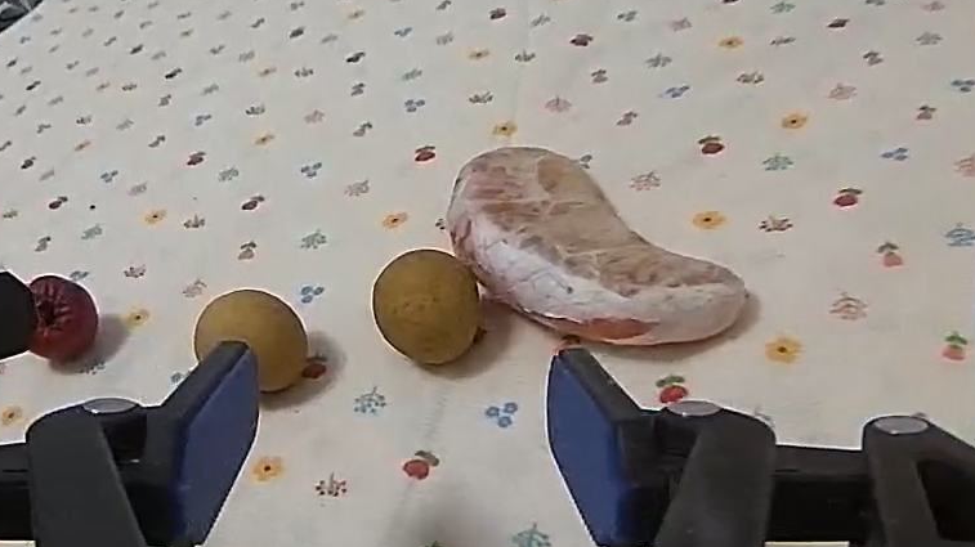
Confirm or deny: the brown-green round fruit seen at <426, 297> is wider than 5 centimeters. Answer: no
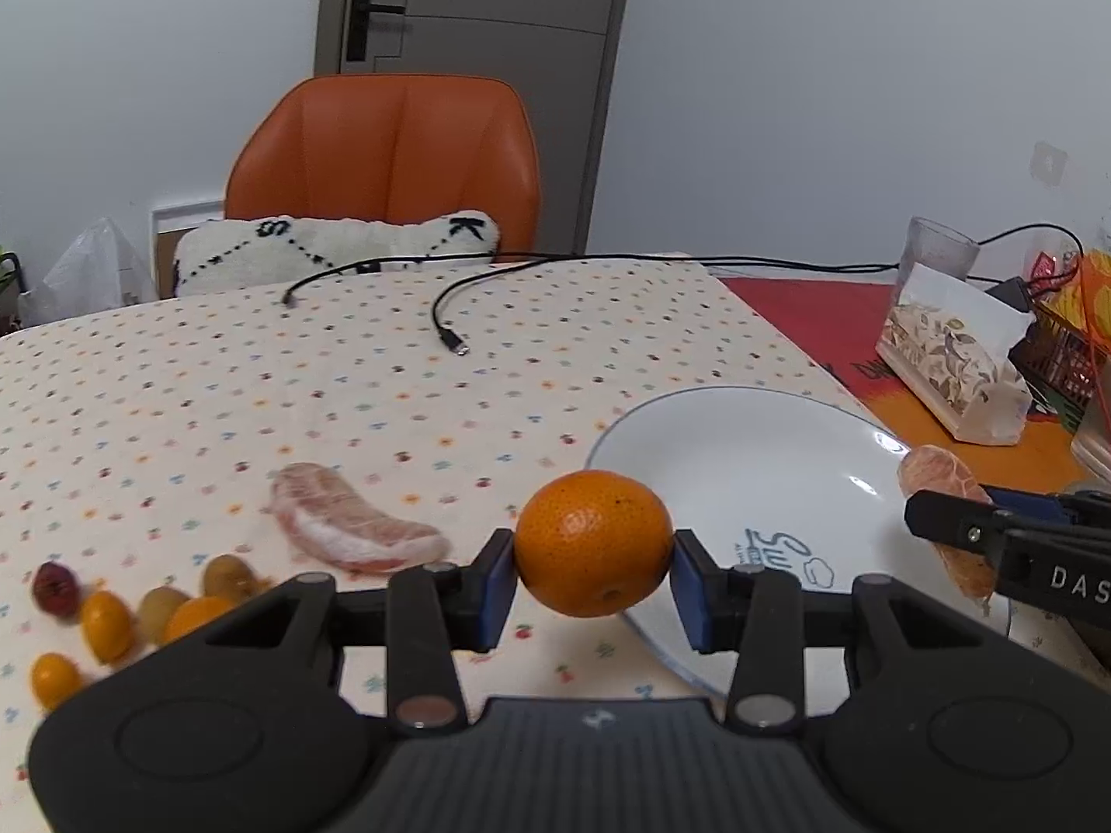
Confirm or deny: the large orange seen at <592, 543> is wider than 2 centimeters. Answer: yes
